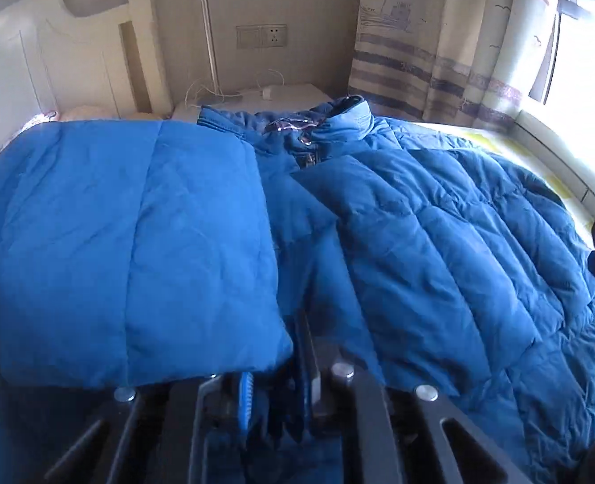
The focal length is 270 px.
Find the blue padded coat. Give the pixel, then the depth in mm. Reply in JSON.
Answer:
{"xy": [432, 248], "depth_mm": 141}

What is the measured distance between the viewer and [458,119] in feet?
1.442

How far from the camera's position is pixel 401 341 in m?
0.112

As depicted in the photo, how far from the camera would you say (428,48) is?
532mm

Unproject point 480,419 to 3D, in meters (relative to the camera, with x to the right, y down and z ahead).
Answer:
(0.089, 0.081, 0.087)

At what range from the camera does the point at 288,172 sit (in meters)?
0.219

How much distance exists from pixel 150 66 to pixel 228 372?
0.966 metres

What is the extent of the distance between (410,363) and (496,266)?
0.086 meters

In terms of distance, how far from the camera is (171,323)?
2.98 inches

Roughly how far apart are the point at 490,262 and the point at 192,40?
0.996 meters

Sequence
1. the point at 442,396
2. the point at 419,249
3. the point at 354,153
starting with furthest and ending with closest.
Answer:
the point at 354,153
the point at 419,249
the point at 442,396

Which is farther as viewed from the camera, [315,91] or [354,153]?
[315,91]

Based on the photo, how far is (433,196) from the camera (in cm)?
17.7

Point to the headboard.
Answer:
(9,75)

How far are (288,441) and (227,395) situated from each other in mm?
43

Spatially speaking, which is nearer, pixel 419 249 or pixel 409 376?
pixel 409 376

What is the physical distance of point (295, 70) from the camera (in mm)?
877

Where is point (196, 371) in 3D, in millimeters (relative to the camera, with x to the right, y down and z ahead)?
(-31, 40, 73)

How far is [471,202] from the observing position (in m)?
0.179
